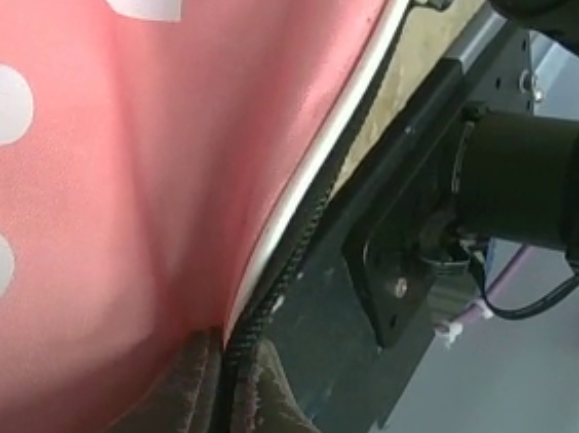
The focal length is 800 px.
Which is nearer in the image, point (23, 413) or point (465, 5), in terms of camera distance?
point (23, 413)

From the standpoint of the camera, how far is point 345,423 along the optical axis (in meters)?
0.360

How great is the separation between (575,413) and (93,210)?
736 mm

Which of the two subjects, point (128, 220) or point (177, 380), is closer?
point (177, 380)

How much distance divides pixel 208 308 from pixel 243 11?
5.7 cm

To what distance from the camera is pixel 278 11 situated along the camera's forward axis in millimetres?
148

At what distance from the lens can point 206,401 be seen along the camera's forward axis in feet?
0.358

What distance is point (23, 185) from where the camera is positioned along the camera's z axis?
15.0 centimetres

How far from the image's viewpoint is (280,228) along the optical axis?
136mm

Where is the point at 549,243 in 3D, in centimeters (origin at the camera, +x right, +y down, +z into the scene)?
(11.9, 1.2, 36.8)

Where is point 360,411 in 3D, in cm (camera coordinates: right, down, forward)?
(3.3, 9.0, 37.1)

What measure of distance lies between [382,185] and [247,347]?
0.228 metres

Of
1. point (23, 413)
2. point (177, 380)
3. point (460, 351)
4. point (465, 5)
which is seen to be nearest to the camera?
point (177, 380)

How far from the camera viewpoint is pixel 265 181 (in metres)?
0.138

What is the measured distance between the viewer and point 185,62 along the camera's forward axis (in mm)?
157

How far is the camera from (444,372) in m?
0.458

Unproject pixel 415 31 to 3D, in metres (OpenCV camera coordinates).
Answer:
(0.057, -0.084, 0.366)

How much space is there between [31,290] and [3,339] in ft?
0.034

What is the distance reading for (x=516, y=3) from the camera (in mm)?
195

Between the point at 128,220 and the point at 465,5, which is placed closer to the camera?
the point at 128,220

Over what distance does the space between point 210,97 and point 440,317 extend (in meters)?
0.300

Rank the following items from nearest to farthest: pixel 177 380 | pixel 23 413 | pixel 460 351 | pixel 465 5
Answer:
1. pixel 177 380
2. pixel 23 413
3. pixel 465 5
4. pixel 460 351
